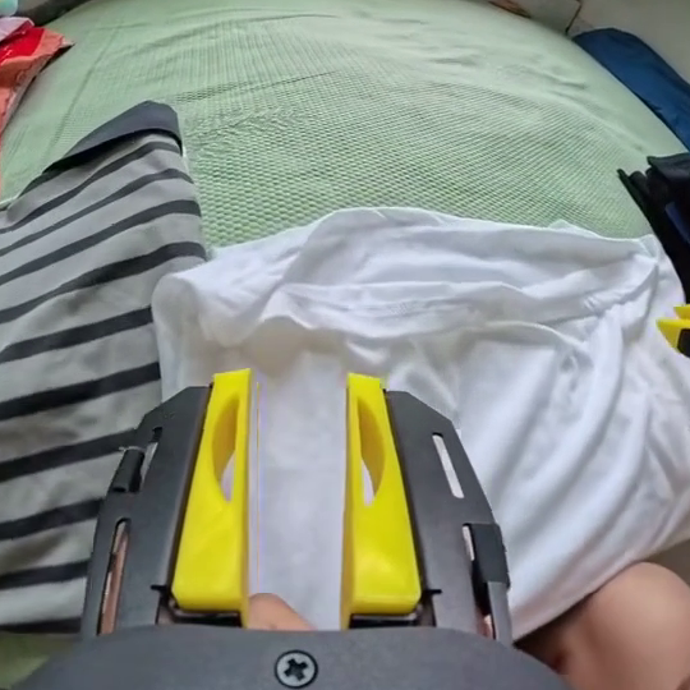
Depth of pixel (x=578, y=329) from the viewer? Use cm. Roughly is fine.
37 cm.

Can you tell how far pixel (x=366, y=352) is from the camera? Use cm. Roughly is fine.
29 cm.

Any idea how far pixel (x=101, y=396) is from pixel (x=366, y=352)? Use cm. Roughly is fine.
21 cm.

Along the viewing direction, how far away is pixel (x=101, y=396)? Use cm. Roughly is fine.
22 cm.

How distant is pixel (x=153, y=109) from pixel (x=70, y=615)? Use cm. Roughly is fine.
47 cm.

How far back from the lens is pixel (x=70, y=615)? Use cm. Roughly is fine.
16 cm.

Which is at a greater distance from the camera, pixel (x=375, y=160) or pixel (x=153, y=109)?
Pixel (x=375, y=160).

